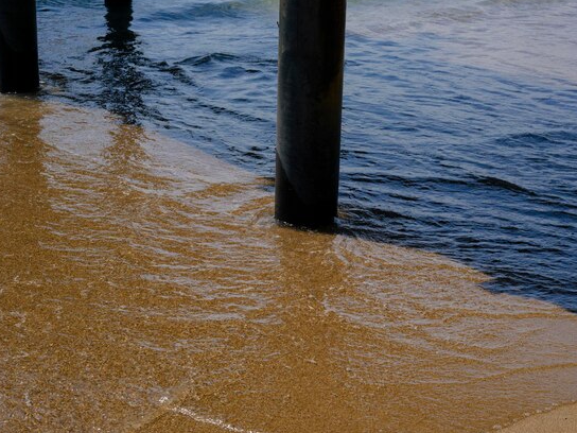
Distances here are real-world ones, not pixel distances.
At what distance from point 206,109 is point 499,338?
4.54m

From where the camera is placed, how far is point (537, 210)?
5.96 m

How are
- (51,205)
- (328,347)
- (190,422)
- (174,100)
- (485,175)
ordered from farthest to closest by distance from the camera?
(174,100) → (485,175) → (51,205) → (328,347) → (190,422)

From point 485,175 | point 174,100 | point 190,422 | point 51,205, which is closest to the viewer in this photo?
point 190,422

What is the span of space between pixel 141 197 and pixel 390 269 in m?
1.71

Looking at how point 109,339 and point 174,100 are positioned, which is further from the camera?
point 174,100

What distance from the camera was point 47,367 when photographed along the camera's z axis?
12.2 ft

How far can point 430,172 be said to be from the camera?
21.7 feet

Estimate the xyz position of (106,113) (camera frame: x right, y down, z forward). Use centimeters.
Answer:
(-153, -87, 762)

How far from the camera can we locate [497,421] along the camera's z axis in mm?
3511

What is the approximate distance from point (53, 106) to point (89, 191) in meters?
2.16

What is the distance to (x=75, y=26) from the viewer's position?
11827mm

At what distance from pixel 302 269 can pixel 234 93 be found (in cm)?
427

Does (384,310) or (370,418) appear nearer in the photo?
(370,418)

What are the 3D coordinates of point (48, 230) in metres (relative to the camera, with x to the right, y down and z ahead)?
(-1.34, 0.08, 5.08)

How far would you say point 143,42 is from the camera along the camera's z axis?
11056 millimetres

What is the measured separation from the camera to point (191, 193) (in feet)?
19.1

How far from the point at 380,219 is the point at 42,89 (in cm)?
392

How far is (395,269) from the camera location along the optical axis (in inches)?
193

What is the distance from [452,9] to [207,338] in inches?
482

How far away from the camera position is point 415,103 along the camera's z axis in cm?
864

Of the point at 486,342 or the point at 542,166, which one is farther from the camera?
the point at 542,166

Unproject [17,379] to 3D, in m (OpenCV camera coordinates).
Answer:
(-1.08, 0.65, 3.62)
